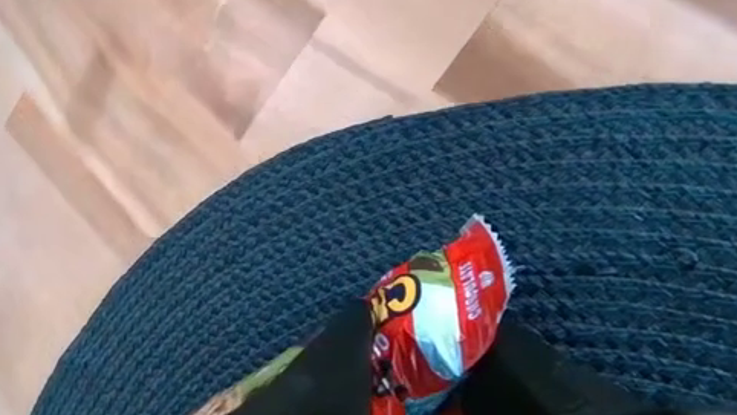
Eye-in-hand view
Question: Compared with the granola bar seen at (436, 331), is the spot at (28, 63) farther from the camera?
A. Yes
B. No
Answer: A

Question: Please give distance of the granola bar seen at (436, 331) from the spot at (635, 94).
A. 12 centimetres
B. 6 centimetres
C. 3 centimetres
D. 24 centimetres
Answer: B

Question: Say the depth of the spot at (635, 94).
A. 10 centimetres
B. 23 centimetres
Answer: A

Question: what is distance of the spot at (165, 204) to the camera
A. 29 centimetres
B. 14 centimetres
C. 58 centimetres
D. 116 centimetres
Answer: B

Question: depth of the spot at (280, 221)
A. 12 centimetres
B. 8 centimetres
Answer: A

